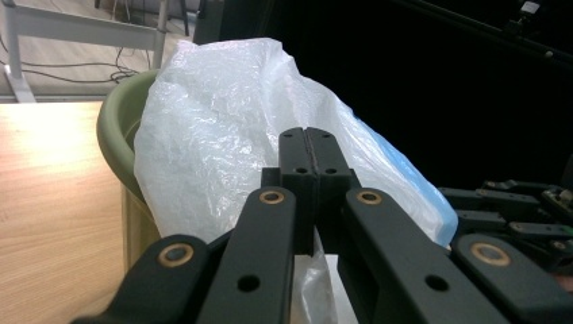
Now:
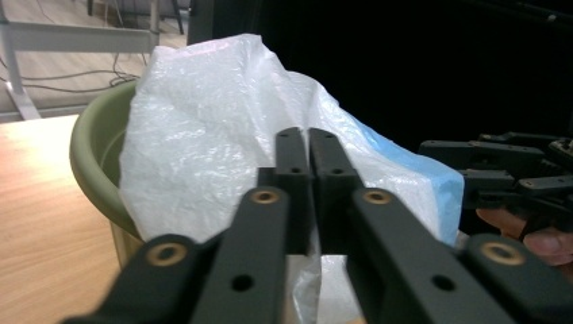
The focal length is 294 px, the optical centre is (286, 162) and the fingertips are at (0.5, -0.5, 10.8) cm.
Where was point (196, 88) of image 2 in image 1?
[213, 79]
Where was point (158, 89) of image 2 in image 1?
[176, 78]
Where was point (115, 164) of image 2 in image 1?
[132, 143]
